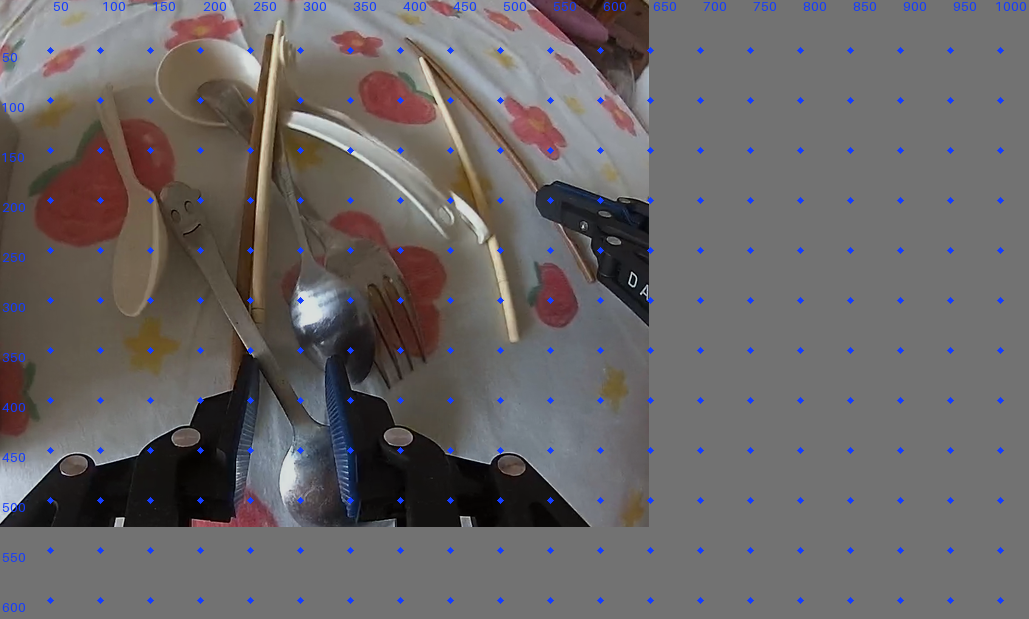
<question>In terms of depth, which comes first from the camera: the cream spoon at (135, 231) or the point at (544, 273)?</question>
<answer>cream spoon at (135, 231)</answer>
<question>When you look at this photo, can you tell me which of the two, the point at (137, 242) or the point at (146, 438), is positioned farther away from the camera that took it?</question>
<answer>point at (137, 242)</answer>
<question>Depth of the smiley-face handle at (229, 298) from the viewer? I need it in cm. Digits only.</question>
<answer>13.8</answer>
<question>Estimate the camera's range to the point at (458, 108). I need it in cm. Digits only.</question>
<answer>21.2</answer>
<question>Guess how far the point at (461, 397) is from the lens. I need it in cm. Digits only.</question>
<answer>13.8</answer>
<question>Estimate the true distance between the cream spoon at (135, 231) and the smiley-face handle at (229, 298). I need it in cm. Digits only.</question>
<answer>5.4</answer>
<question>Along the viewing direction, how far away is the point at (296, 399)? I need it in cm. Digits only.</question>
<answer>12.8</answer>
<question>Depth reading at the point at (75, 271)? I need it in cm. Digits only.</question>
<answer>13.6</answer>
